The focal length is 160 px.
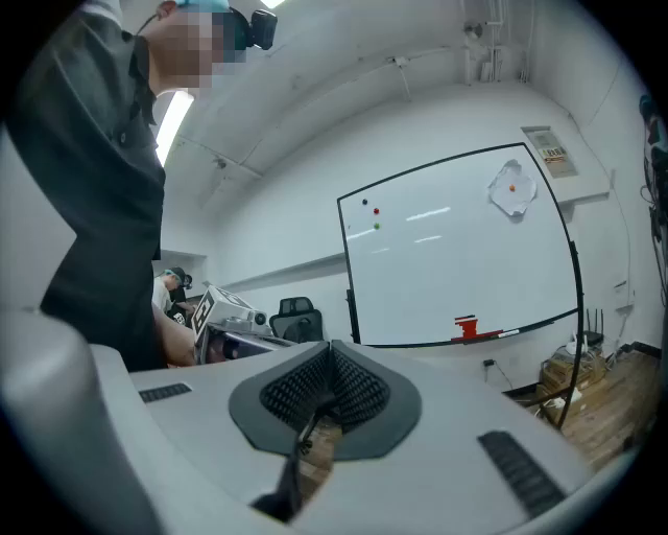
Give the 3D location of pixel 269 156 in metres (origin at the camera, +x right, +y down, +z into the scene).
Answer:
(-1.047, -1.763, 2.148)

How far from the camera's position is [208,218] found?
316.8 cm

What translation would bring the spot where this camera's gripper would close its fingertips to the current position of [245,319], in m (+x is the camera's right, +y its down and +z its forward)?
(-0.130, 0.029, 0.111)

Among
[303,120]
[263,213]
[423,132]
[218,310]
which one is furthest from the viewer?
[263,213]

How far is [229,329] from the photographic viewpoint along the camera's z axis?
178mm

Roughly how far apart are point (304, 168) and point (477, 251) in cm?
216.1

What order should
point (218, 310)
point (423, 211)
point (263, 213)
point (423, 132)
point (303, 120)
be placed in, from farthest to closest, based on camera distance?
1. point (263, 213)
2. point (303, 120)
3. point (423, 132)
4. point (423, 211)
5. point (218, 310)

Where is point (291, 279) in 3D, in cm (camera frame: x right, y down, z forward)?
(-54.9, 17.6, 197.0)

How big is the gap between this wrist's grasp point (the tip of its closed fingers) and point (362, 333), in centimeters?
83.1

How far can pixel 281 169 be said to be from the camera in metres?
2.231

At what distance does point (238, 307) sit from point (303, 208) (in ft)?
6.096

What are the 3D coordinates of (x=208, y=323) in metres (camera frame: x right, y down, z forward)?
(-0.168, 0.077, 0.170)

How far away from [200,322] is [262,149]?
2.777 m

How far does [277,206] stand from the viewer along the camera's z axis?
7.055ft

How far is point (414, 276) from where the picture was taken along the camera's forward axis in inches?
29.17

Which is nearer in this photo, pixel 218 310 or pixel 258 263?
pixel 218 310

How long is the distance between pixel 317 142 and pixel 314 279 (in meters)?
1.899

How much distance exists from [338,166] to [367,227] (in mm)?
1213

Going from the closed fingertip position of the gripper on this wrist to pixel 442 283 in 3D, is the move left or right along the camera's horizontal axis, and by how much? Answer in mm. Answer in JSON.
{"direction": "right", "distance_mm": 517}

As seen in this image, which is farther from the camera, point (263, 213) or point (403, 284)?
point (263, 213)

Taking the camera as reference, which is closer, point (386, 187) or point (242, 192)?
point (386, 187)

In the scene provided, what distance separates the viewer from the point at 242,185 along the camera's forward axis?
2.658 m

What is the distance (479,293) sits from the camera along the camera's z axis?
1.866 ft

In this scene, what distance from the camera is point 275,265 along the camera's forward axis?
80.17 inches

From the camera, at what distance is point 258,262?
2241 millimetres

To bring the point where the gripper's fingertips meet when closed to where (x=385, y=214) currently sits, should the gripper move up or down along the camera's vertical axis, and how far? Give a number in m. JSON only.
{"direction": "up", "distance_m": 0.341}

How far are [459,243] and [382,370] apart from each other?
32.22 inches
